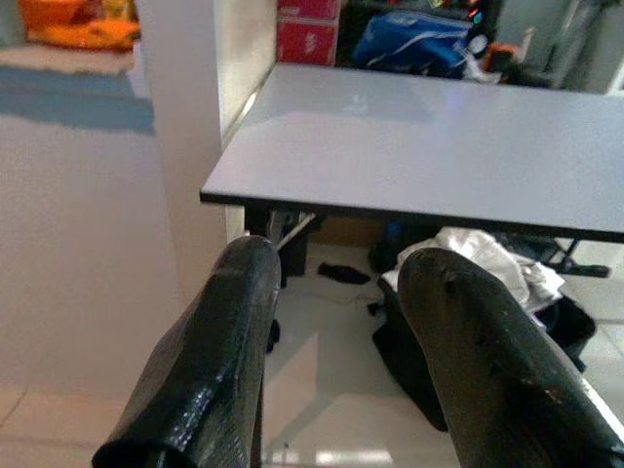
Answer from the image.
### Which has the lower depth value, point (362, 214) or point (438, 170)?
point (362, 214)

### Which has the lower depth value, point (454, 306) or point (527, 176)?
point (454, 306)

### Which has the lower depth value, point (346, 409) or point (58, 52)?
point (58, 52)

### Camera distance of point (449, 195)? Measure in cm. Leave out the unit.
43.8

